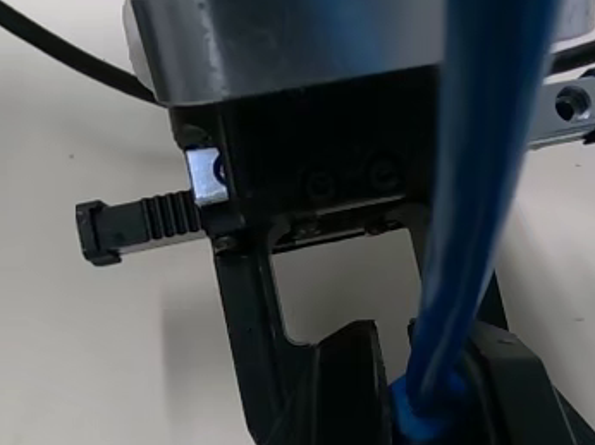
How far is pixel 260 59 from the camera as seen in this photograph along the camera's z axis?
8.0 centimetres

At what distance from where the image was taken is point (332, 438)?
0.067 meters

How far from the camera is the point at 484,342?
78 millimetres

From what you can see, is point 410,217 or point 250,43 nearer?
point 250,43

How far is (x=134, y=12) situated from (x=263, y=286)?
53 mm

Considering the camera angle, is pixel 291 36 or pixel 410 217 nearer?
pixel 291 36

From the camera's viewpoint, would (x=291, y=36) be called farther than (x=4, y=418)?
No

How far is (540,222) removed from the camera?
187 mm

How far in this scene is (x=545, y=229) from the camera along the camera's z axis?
0.185 meters

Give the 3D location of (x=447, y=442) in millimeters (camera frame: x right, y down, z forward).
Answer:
(18, 26, 78)

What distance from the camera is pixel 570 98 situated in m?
0.118

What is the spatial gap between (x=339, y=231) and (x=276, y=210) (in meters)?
0.017

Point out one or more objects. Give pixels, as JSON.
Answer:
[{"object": "blue cable", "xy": [489, 126]}]

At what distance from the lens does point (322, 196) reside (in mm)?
110

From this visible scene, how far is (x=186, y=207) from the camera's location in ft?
0.415

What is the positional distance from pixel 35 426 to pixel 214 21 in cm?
12.3

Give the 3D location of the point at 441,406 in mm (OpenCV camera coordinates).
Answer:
(17, 21, 76)
